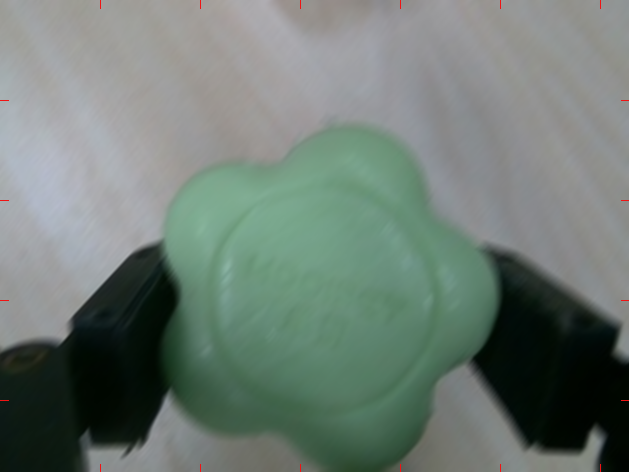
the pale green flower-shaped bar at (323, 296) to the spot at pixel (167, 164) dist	4.1 in.
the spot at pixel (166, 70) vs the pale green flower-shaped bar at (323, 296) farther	The spot at pixel (166, 70).
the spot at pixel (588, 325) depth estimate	2.8 in.
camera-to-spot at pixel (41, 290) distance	5.8 in.
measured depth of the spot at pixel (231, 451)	5.9 in.
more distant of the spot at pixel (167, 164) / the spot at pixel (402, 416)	The spot at pixel (167, 164).
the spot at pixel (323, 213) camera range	2.8 in.
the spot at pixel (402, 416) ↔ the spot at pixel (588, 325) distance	1.3 in.
